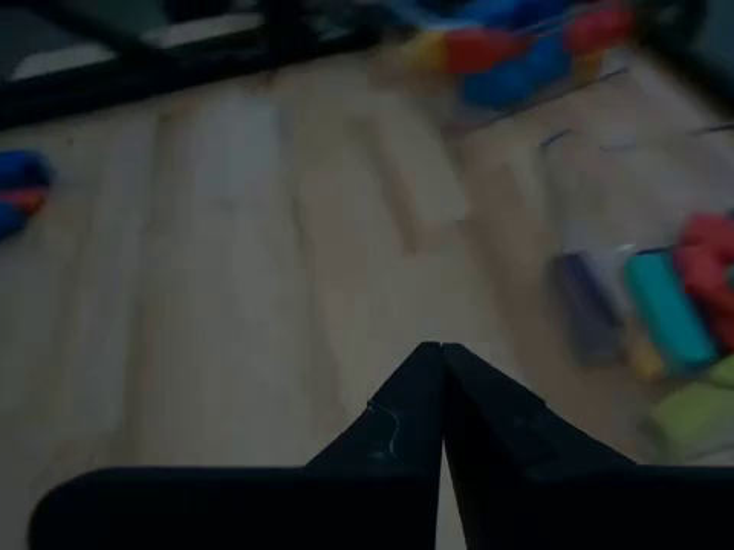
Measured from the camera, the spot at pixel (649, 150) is 410 mm away.
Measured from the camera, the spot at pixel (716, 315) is 281 mm away.
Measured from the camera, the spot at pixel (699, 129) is 417 mm away.
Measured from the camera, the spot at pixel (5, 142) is 568 mm away.
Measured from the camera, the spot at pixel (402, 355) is 320 mm away.
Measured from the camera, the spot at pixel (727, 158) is 390 mm away.
